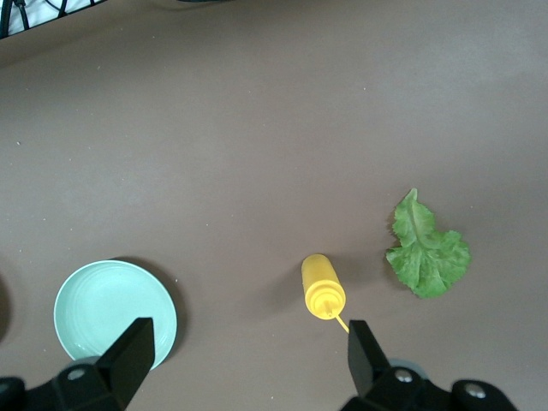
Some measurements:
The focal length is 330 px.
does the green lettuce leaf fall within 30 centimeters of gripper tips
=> No.
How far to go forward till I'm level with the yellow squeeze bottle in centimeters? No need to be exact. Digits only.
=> 21
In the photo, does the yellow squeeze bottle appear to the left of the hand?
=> No.
